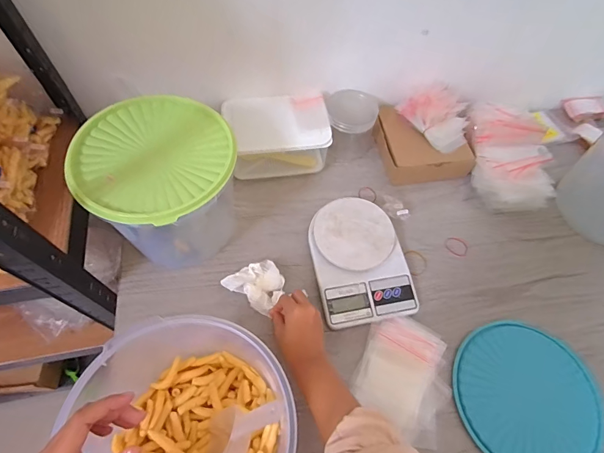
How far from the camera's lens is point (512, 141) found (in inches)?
27.17

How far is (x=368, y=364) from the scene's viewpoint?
52.9 cm

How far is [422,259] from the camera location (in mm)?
626

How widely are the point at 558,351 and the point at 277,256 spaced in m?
0.46

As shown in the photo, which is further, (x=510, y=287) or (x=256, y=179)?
(x=256, y=179)

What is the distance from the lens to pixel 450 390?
1.711 feet

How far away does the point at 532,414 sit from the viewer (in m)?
0.51

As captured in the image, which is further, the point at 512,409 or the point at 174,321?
the point at 512,409

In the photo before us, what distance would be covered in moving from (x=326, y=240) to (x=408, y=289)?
0.508ft

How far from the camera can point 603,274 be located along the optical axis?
0.63 m

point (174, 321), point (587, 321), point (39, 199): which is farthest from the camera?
point (587, 321)

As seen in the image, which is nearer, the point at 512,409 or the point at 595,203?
the point at 512,409

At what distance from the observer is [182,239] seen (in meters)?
0.61

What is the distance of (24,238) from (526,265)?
75.0 centimetres

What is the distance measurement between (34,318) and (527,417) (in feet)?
3.12

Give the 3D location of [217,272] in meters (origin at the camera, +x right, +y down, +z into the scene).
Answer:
(-0.138, 0.075, 0.595)

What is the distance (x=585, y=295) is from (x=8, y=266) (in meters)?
0.86

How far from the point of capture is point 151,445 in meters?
0.42

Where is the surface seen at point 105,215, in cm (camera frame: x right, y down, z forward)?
(-23.3, -1.3, 43.3)

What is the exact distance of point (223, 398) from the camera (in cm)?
46.1

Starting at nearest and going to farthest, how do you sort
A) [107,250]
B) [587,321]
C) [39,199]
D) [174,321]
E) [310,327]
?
[174,321] < [310,327] < [39,199] < [587,321] < [107,250]

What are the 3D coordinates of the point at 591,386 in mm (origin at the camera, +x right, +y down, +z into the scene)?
(421, 232, 518)

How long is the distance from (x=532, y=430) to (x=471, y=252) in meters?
0.28
